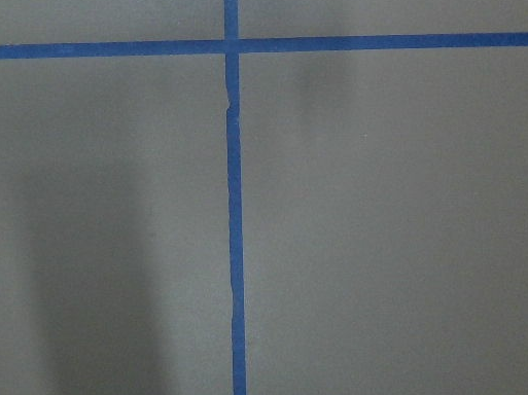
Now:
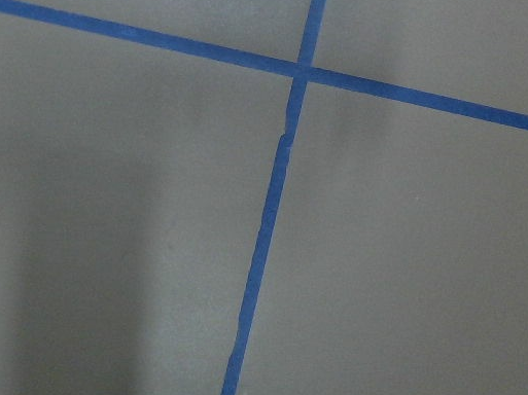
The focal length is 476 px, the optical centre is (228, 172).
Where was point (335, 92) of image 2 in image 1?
[266, 57]
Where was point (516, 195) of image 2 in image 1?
[457, 110]
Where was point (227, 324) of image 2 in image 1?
[222, 291]
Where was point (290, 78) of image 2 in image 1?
[222, 54]
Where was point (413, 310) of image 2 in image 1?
[388, 238]
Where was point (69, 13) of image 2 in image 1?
[8, 46]
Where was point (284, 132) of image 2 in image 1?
[229, 105]
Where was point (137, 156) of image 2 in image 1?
[102, 160]
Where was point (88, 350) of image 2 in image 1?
[103, 343]
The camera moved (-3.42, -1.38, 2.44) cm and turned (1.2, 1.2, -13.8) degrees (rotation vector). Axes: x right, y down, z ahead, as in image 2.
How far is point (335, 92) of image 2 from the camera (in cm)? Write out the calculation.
In image 1: (266, 57)
Lens distortion: small
Corrected for the turn = (266, 57) rotated by (-1.2, -1.2, 13.8) degrees = (281, 79)
Parallax in x = 281 - 335 = -54 px
Pixels from centre = 281 - 228 = 53 px
Depth = (focal length * move right - pixels from centre * move ahead) / parallax = (476 * (-3.42) - 53 * 2.44) / (-54) = (-1627.92 - 129.32) / (-54) = -1757.24 / (-54) = 32.5 cm
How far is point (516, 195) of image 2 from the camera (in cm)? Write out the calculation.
In image 1: (457, 110)
Lens distortion: small
Corrected for the turn = (457, 110) rotated by (-1.2, -1.2, 13.8) degrees = (452, 175)
Parallax in x = 452 - 516 = -64 px
Pixels from centre = 452 - 228 = 224 px
Depth = (focal length * move right - pixels from centre * move ahead) / parallax = (476 * (-3.42) - 224 * 2.44) / (-64) = (-1627.92 - 546.56) / (-64) = -2174.48 / (-64) = 34.0 cm
